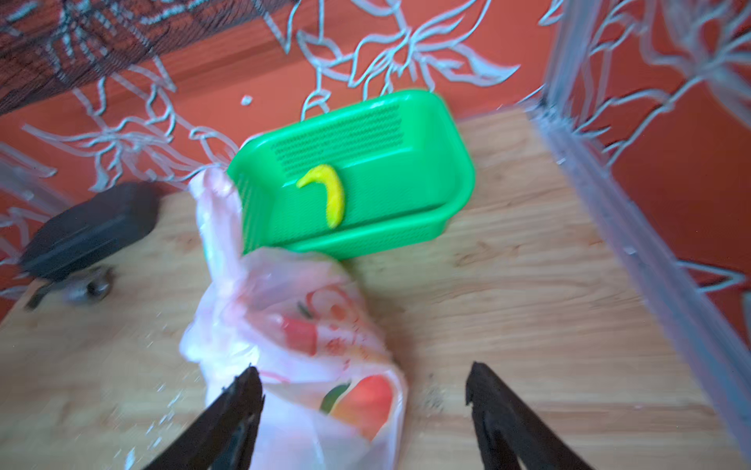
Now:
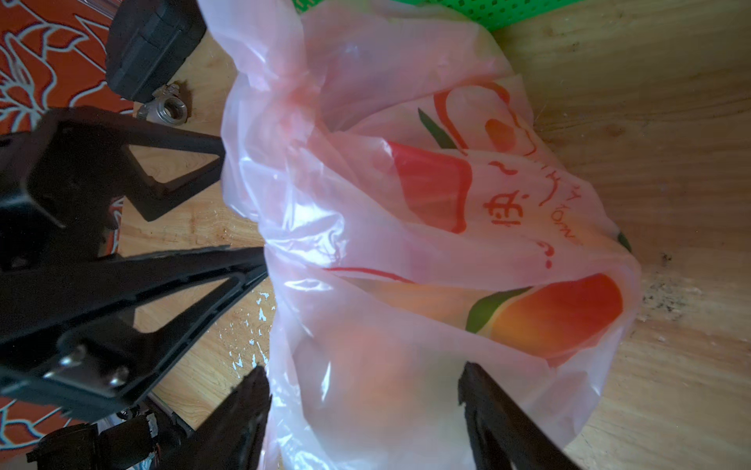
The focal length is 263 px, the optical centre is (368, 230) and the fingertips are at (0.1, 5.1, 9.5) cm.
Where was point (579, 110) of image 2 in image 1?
[385, 299]
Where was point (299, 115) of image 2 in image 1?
[240, 305]
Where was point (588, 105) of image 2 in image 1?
[390, 297]
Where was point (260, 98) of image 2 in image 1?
[226, 300]
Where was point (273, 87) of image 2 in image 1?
[232, 295]
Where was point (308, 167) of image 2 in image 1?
[242, 327]
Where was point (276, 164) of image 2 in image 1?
[229, 326]
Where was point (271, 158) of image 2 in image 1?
[227, 323]
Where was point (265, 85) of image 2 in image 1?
[228, 294]
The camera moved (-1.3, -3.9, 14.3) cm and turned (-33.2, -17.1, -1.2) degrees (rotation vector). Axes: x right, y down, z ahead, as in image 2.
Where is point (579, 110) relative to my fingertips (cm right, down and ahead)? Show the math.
Same point in image 1: (385, 299)
Lens distortion: small
Without the rotation = (385, 299) rotated by (33.2, 17.1, 1.2) degrees = (472, 141)
Shift in x = 472 - 579 = -107 px
Pixels from centre = 472 - 368 = 104 px
Depth = (focal length · move right - pixels from centre · move ahead) / shift = (263 · (-1.3) - 104 · 14.3) / (-107) = (-341.9 - 1487.2) / (-107) = -1829.1 / (-107) = 17.1 cm
Right of the camera ≈ 13.8 cm
Down from the camera ≈ -7.2 cm
From the fingertips = (right, down, depth) - fingertips = (13.8, -7.2, 17.1) - (0.1, 5.1, 9.5) = (13.7, -12.3, 7.6) cm
Would closing now pinch that exact spot? no
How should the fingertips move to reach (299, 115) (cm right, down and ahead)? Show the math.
Same point in image 1: (240, 305)
Lens distortion: small, but non-square pixels can throw off triangulation
Depth by eye ≈ 8.3 cm
Right of the camera ≈ -2.2 cm
Down from the camera ≈ -3.4 cm
From the fingertips = (right, down, depth) - fingertips = (-2.2, -3.4, 8.3) - (0.1, 5.1, 9.5) = (-2.3, -8.5, -1.2) cm
Would closing now pinch that exact spot? no
